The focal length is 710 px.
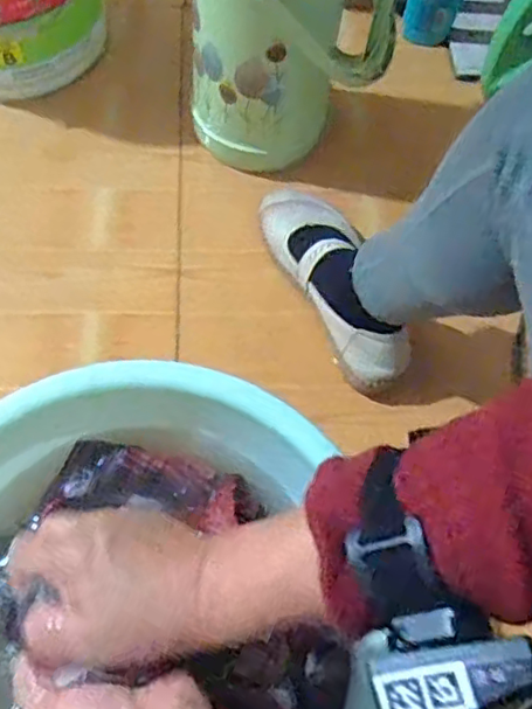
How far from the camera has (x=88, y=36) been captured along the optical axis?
79.3 centimetres

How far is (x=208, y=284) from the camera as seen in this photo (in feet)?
2.40

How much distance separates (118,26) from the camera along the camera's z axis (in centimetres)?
84.0

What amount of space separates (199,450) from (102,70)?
511 millimetres

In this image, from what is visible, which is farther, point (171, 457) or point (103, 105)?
point (103, 105)

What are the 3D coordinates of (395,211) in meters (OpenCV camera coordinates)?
(0.144, -0.159, 0.784)

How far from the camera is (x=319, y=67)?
24.47 inches

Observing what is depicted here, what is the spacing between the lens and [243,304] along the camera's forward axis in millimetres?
728

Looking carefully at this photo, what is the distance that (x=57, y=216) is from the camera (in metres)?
0.75

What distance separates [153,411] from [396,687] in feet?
1.03

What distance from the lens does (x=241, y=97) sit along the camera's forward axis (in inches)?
27.11

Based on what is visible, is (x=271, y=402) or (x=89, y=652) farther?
(x=271, y=402)

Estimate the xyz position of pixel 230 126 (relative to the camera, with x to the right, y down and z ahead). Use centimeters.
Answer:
(-3.7, -24.1, 72.6)

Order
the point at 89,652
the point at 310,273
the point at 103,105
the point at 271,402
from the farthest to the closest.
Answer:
the point at 103,105, the point at 310,273, the point at 271,402, the point at 89,652

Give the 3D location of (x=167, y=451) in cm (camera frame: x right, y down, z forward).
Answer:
(-8.2, 7.9, 60.1)

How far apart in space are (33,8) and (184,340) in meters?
0.39

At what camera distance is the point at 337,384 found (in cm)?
70.1

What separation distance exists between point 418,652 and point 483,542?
5.8 cm

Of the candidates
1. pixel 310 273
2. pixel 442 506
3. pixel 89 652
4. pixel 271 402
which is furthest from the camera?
pixel 310 273

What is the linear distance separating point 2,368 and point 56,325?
0.07m

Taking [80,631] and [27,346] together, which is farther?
[27,346]

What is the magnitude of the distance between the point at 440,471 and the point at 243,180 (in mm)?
545

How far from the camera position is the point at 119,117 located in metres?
0.86
